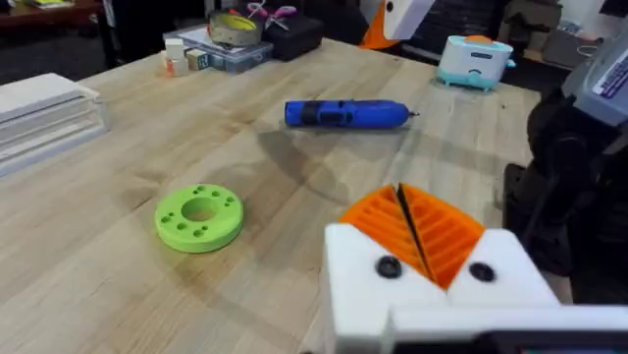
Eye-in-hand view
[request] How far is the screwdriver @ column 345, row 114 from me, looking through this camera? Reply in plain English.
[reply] It's roughly 555 millimetres from the lens.
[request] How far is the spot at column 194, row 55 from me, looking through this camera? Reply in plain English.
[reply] It's roughly 684 millimetres from the lens.
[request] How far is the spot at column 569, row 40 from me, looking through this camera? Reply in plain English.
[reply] It's roughly 1476 millimetres from the lens.
